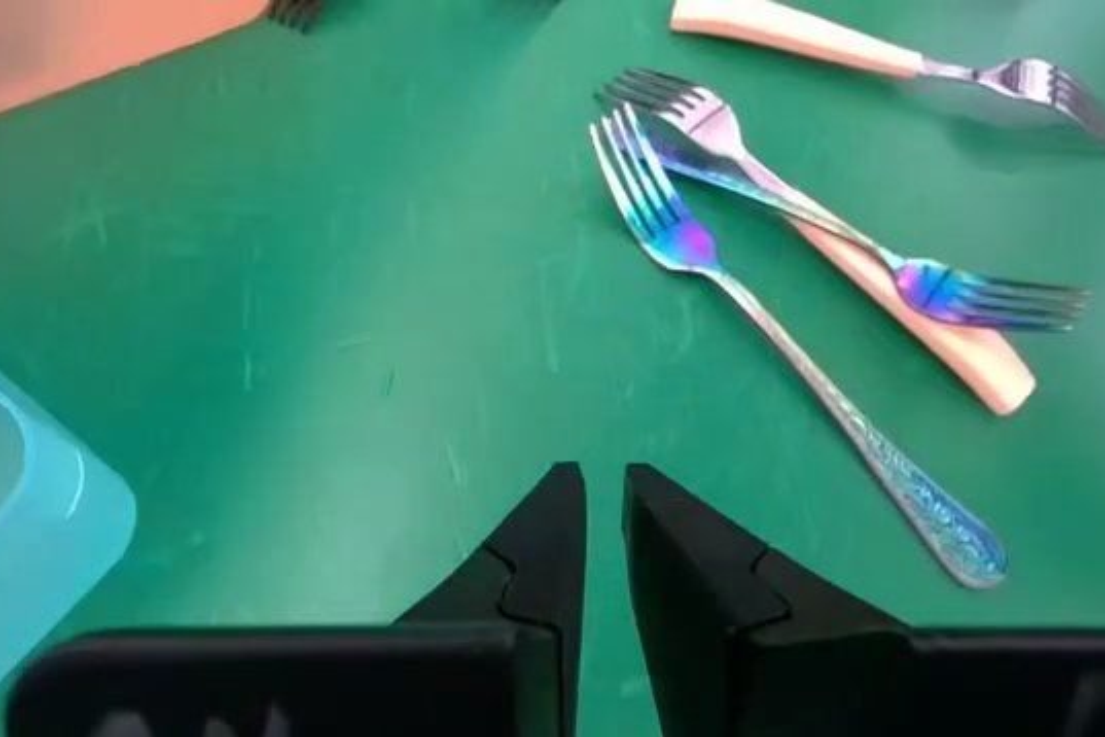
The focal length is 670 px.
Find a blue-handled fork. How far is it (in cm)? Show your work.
Location: (673, 237)
Edge pixels: (591, 124), (986, 588)
Apparent span = sqrt((986 - 591)^2 + (588 - 124)^2) = 609 px
Real span: about 20.8 cm
Distance from the camera = focal length * real span / apparent span = 670 * 20.8 / 609 = 22.9 cm
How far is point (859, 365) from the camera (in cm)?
24.0
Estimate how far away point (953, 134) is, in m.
0.286
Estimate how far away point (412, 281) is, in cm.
24.1
